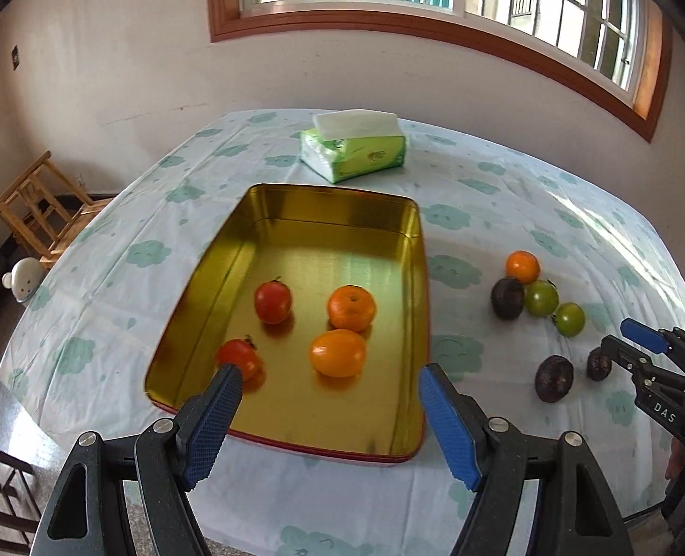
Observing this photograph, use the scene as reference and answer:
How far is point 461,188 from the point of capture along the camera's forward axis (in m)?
0.39

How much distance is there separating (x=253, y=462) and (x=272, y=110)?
2.315ft

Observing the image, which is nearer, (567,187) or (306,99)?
(567,187)

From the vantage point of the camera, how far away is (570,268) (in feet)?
0.99

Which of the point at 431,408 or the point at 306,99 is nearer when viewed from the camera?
the point at 431,408

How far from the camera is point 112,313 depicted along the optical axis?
0.23m

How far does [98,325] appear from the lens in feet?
0.71

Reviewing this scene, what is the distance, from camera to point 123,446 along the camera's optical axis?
56 millimetres

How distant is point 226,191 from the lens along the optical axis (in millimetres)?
367

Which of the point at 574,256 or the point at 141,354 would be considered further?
the point at 574,256

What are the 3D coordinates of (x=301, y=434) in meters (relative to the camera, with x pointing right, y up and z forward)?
(-0.028, -0.108, 0.176)

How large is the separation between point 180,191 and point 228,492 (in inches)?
15.49

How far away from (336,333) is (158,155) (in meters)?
1.34

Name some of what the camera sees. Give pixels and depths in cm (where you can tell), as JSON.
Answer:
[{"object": "green tissue pack", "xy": [353, 146], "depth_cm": 35.6}, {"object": "gold tin tray", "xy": [285, 211], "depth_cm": 31.0}, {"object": "small white bin", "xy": [23, 279]}]

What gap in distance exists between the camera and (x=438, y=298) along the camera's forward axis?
0.26 m

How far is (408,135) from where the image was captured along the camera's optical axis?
522 mm

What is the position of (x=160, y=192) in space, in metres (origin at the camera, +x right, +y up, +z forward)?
(-0.281, 0.138, 0.372)

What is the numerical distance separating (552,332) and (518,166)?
417 mm
